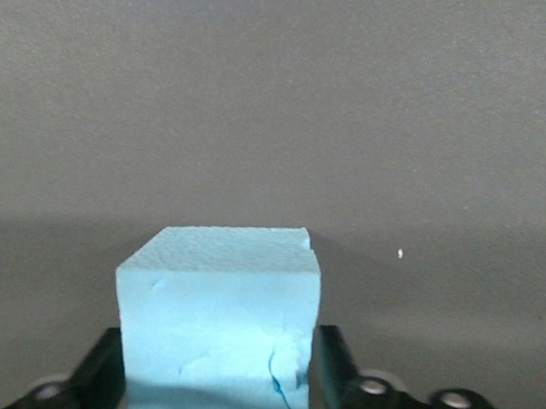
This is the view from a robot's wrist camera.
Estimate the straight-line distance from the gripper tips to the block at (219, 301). 2.0 inches
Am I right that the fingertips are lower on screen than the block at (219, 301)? yes
